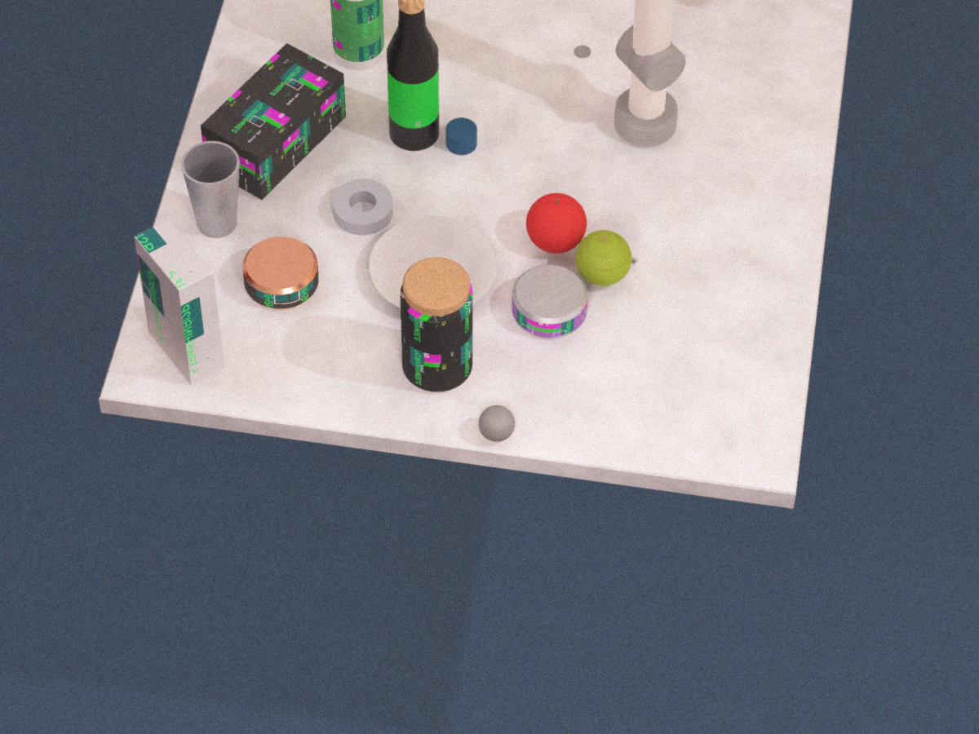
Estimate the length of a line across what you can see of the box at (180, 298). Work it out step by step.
Physical size ≈ 19.2 cm
Edge pixels: (168, 219), (193, 383)
Size in pixels = √((193 - 168)² + (383 - 219)²) = 166 px
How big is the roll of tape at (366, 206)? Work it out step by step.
Physical size ≈ 6.9 cm
Edge pixels: (333, 206), (392, 206)
Size in pixels = 392 - 333 = 59 px
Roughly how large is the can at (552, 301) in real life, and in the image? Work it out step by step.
Physical size ≈ 8.3 cm
Edge pixels: (513, 299), (587, 303)
Size in pixels = √((587 - 513)² + (303 - 299)²) = 74 px
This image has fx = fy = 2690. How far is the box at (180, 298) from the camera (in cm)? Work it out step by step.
Distance from the camera = focal length · physical size / size in pixels = 2690 · 19.2 / 166 = 311.1 cm
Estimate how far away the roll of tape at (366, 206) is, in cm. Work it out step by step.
Distance from the camera = focal length · physical size / size in pixels = 2690 · 6.9 / 59 = 314.6 cm
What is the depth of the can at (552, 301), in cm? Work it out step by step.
Distance from the camera = focal length · physical size / size in pixels = 2690 · 8.3 / 74 = 301.7 cm
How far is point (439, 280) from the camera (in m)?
2.878
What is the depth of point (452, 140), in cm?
317.1
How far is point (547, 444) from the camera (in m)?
2.933
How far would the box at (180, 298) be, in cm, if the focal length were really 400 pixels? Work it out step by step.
Distance from the camera = focal length · physical size / size in pixels = 400 · 19.2 / 166 = 46.3 cm
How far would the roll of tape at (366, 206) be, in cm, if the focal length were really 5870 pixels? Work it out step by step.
Distance from the camera = focal length · physical size / size in pixels = 5870 · 6.9 / 59 = 686.5 cm
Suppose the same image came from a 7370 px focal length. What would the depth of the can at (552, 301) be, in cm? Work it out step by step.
Distance from the camera = focal length · physical size / size in pixels = 7370 · 8.3 / 74 = 826.6 cm
